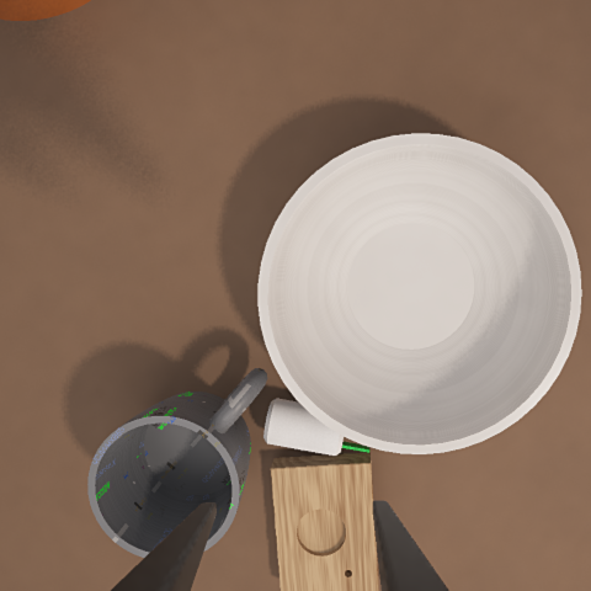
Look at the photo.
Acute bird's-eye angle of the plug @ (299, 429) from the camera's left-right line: 10°
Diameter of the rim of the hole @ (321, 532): 2.8 cm
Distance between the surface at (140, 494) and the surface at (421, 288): 19.1 cm
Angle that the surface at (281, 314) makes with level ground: 70°
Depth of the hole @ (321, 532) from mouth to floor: 0.4 cm
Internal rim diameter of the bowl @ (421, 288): 14.5 cm
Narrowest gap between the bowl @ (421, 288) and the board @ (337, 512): 3.2 cm
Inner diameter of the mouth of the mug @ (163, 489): 6.7 cm
